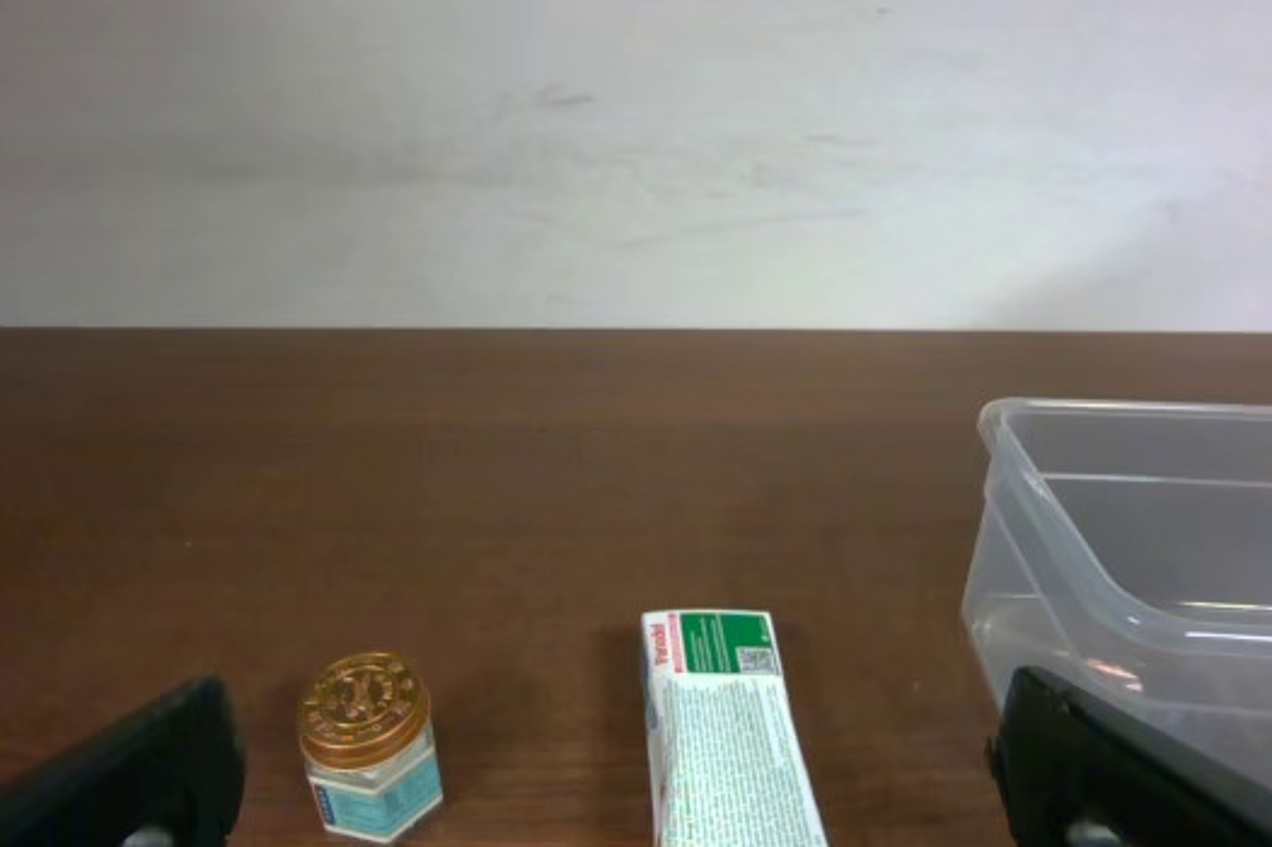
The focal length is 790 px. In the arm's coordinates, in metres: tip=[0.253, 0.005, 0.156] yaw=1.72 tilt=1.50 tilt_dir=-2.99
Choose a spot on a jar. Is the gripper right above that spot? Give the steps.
Jar: at (363, 724)
Going straight down, the gripper lands: below the image
Error right in the image ≈ -0.078 m
Error up in the image ≈ 0.097 m
Image right, in the arm's axes = (cos(yaw), sin(yaw)) = (cos(1.72), sin(1.72)) = (-0.149, 0.989)
Image up, in the arm's axes = (-sin(yaw), cos(yaw)) = (-0.989, -0.149)
Move = error right × image right + error up × image up = -0.078 × (-0.149, 0.989) + 0.097 × (-0.989, -0.149) = (-0.084, -0.092) m
New position = tip + move = (0.253, 0.005) + (-0.084, -0.092) = (0.169, -0.087) m
Length of the move = √((-0.084)² + (-0.092)²) = 0.125 m
Lined up (within 0.02 m)? 0.125 ≥ 0.02, so no
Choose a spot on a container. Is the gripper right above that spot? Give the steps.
Container: at (1186, 572)
Going straight down, the gripper lands: below the image
Error right in the image ≈ 0.248 m
Error up in the image ≈ 0.202 m
Image right, in the arm's axes = (cos(yaw), sin(yaw)) = (cos(1.72), sin(1.72)) = (-0.149, 0.989)
Image up, in the arm's axes = (-sin(yaw), cos(yaw)) = (-0.989, -0.149)
Move = error right × image right + error up × image up = 0.248 × (-0.149, 0.989) + 0.202 × (-0.989, -0.149) = (-0.237, 0.215) m
New position = tip + move = (0.253, 0.005) + (-0.237, 0.215) = (0.016, 0.220) m
Length of the move = √((-0.237)² + 0.215²) = 0.320 m
Lined up (within 0.02 m)? 0.320 ≥ 0.02, so no
